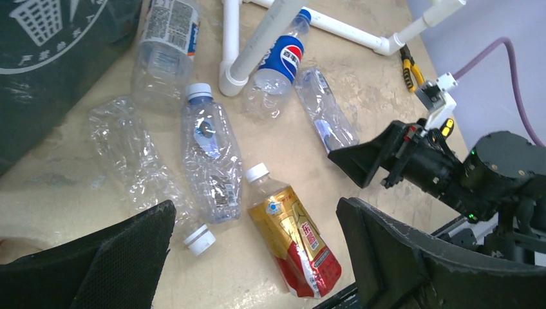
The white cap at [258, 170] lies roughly 8 in from the fingertips.
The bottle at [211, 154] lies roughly 9 in from the fingertips.
